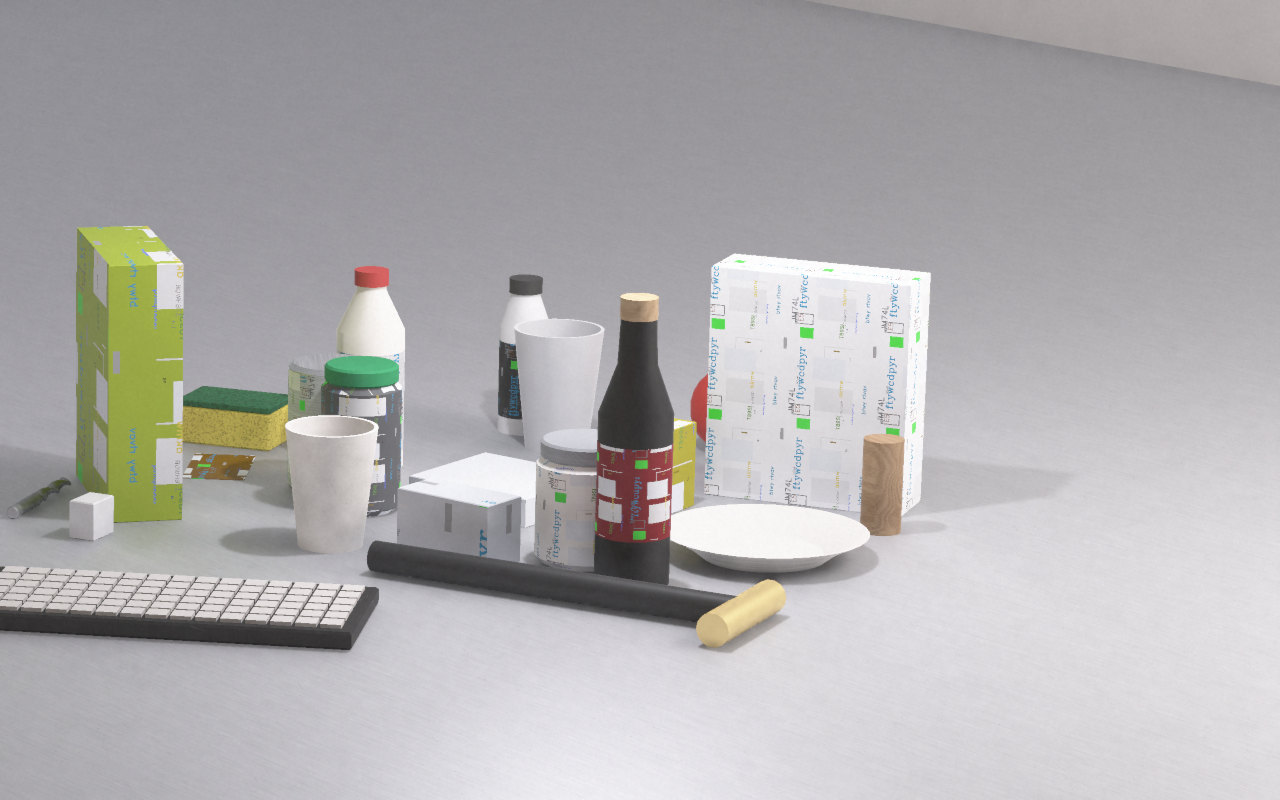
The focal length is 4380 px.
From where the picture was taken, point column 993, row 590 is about 349 cm away.
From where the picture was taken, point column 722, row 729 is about 311 cm away.
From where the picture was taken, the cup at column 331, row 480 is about 352 cm away.
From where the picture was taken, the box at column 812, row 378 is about 370 cm away.
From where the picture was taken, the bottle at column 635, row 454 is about 343 cm away.
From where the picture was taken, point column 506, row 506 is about 350 cm away.
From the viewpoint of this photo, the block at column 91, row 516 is 355 cm away.
